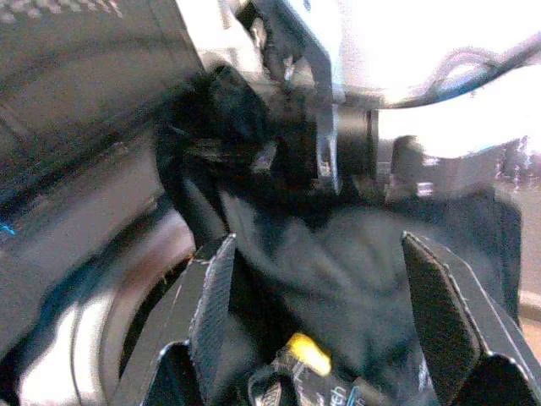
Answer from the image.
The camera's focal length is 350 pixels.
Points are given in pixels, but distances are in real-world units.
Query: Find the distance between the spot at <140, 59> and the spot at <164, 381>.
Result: 397 mm
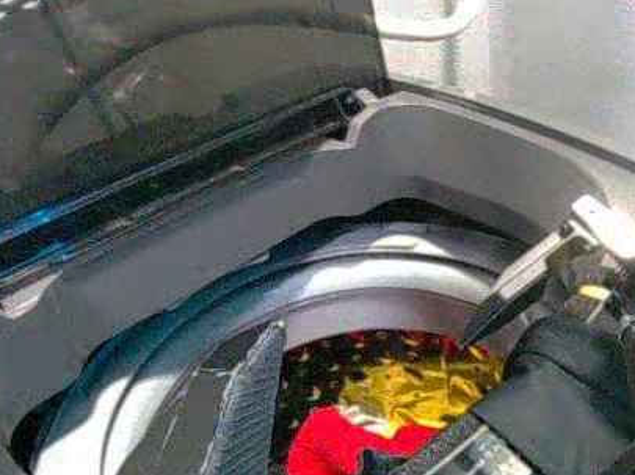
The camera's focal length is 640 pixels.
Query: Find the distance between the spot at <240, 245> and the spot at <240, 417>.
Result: 422 mm
